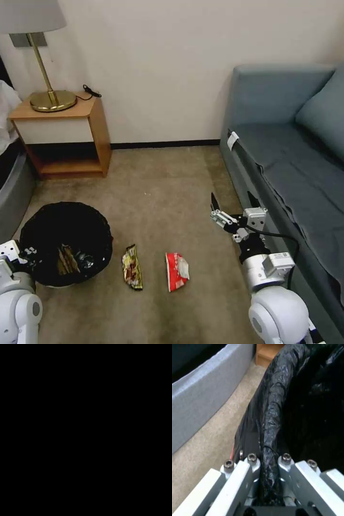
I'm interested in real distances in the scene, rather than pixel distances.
Distance (the point at (248, 367), the point at (222, 391)) - 0.302 m.
farther from lens, the point at (222, 391) or the point at (323, 431) - The point at (222, 391).
depth reading for the point at (210, 449) - 0.483 m.
